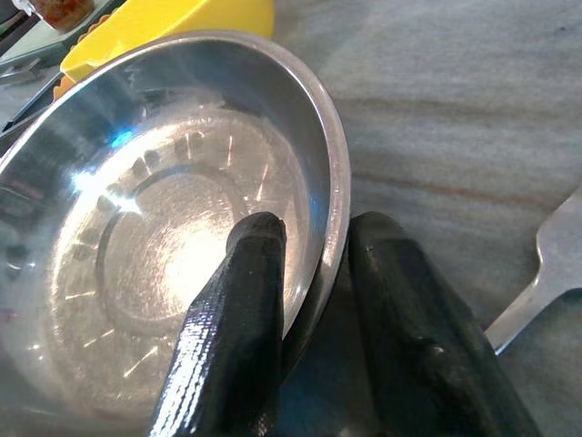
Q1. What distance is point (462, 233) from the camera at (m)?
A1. 0.103 m

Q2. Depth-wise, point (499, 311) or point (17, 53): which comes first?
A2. Point (499, 311)

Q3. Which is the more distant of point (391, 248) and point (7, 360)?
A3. Point (7, 360)

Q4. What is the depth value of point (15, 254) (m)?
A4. 0.167 m

